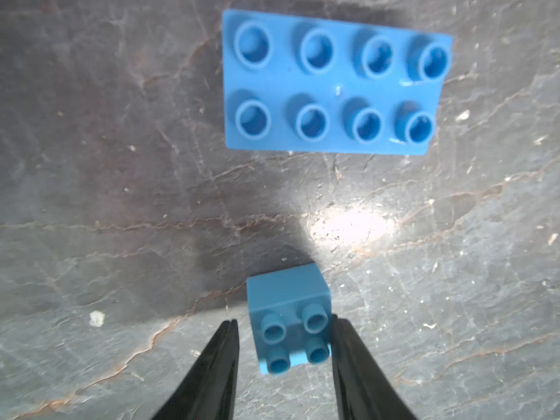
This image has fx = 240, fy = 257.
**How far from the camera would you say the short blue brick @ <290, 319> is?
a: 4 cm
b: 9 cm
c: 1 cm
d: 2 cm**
b

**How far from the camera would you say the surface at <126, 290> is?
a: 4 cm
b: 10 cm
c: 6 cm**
b

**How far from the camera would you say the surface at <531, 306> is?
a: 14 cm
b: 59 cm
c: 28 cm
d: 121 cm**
a

